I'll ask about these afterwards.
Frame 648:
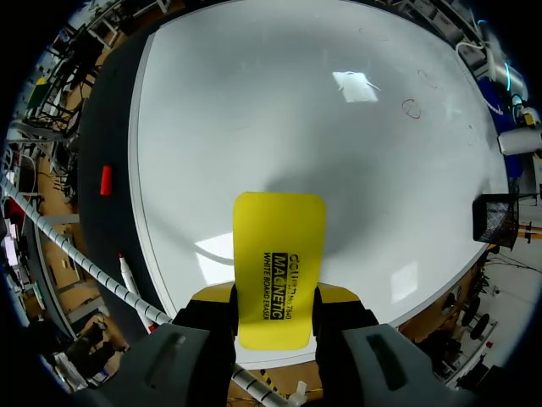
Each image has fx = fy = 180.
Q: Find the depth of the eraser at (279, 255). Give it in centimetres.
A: 8.7
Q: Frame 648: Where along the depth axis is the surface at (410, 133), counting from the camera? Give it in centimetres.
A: 15.5
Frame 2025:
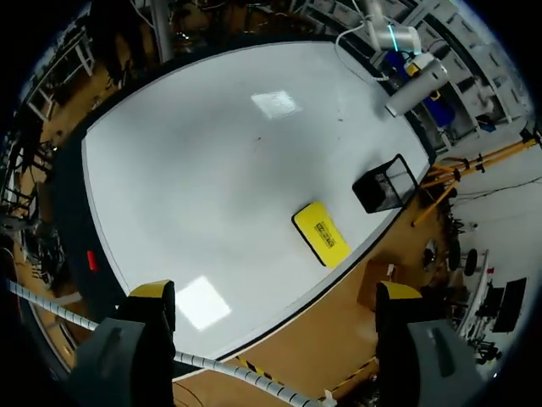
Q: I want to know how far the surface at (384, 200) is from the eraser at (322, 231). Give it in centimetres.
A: 13.1
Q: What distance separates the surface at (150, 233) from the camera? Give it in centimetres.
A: 24.1
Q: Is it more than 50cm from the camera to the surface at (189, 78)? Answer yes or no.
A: no
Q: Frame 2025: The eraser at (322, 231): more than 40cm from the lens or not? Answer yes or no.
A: no
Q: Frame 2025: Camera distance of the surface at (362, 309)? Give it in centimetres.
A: 112.4
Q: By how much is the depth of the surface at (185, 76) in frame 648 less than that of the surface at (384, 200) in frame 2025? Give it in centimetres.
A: 12.7
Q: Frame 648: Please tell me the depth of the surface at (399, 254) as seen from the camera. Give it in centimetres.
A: 15.7
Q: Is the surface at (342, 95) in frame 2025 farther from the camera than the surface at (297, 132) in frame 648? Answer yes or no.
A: yes
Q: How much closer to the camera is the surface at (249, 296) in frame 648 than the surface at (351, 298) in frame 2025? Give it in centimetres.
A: 103.2
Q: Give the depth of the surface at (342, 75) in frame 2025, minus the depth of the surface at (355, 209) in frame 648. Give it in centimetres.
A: 24.1
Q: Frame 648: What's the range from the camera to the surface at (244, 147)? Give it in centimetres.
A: 15.3
